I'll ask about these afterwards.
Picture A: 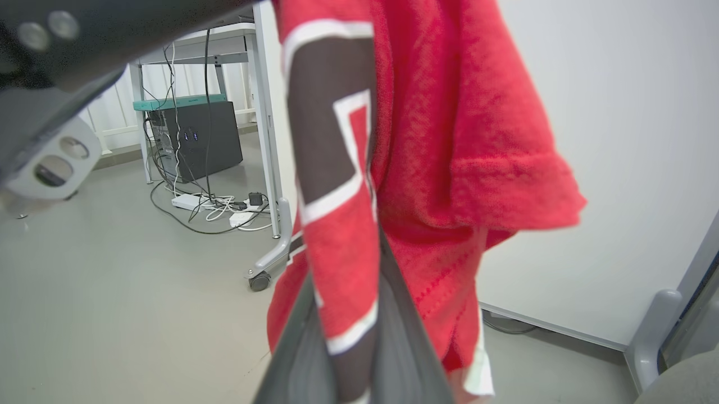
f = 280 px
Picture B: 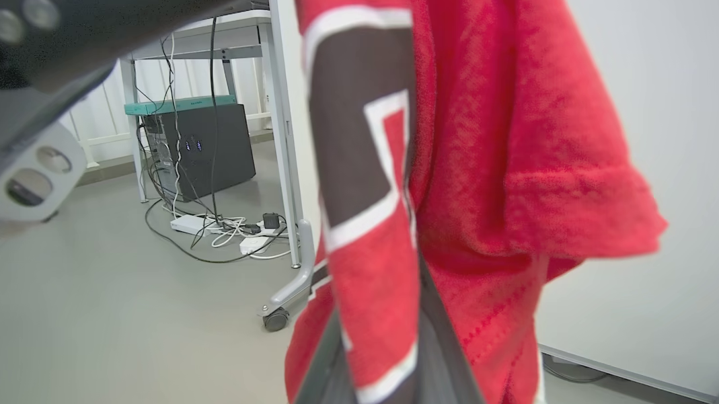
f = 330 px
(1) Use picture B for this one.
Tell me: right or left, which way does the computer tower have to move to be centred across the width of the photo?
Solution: Right
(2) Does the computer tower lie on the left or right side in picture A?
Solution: Left
